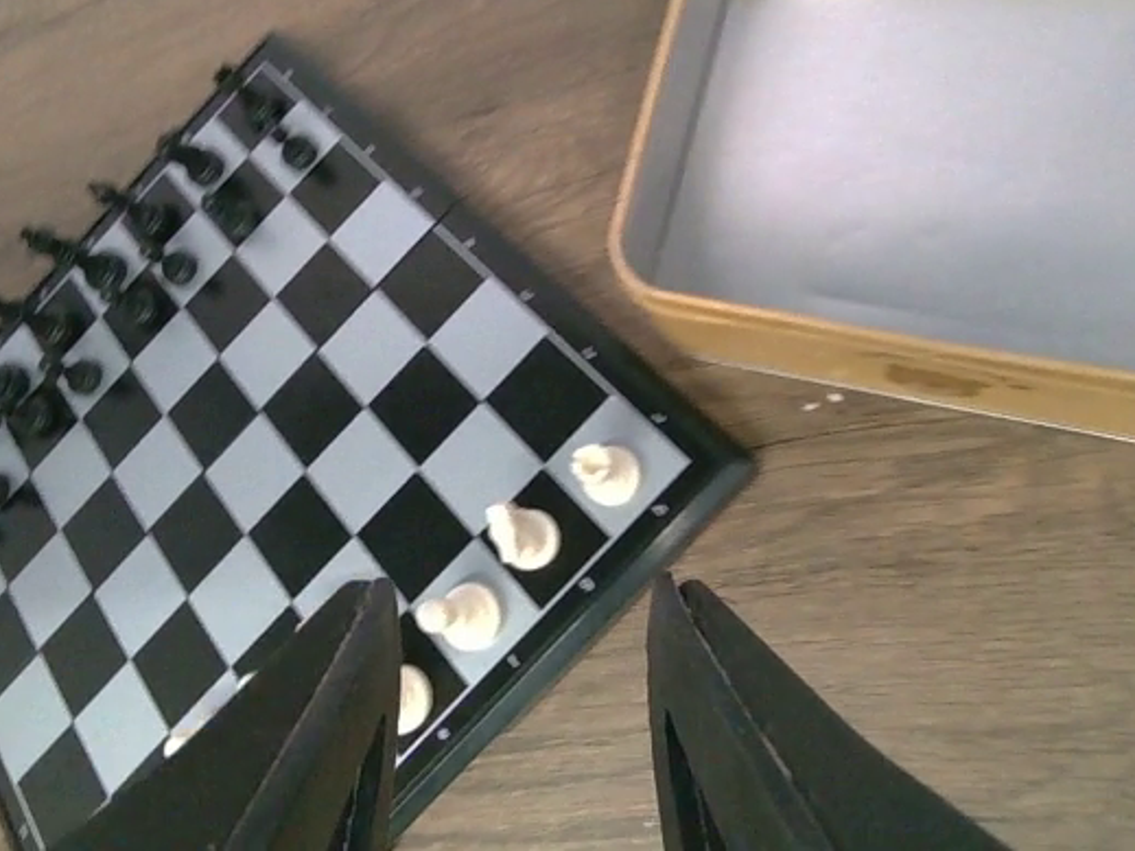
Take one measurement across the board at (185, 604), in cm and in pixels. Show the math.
Physical size ≈ 27.7 cm
Edge pixels: (0, 808), (513, 245)
Apparent size = √((513 - 0)² + (808 - 245)²) = 762 px
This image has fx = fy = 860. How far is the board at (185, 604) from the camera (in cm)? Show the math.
Depth = focal length · physical size / apparent size = 860 · 27.7 / 762 = 31.3 cm
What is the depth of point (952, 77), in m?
0.28
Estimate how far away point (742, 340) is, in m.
0.25
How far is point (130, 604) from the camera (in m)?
0.31
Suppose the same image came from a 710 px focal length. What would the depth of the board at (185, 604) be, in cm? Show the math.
Depth = focal length · physical size / apparent size = 710 · 27.7 / 762 = 25.8 cm
